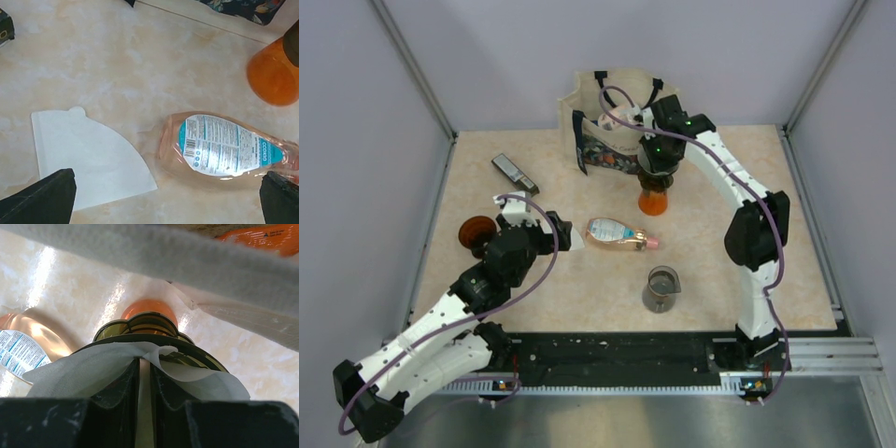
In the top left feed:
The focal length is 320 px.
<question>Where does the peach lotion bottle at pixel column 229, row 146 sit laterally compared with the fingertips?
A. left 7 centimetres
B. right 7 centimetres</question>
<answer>B</answer>
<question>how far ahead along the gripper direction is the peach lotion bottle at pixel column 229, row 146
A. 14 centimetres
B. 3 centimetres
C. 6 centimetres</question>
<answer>A</answer>
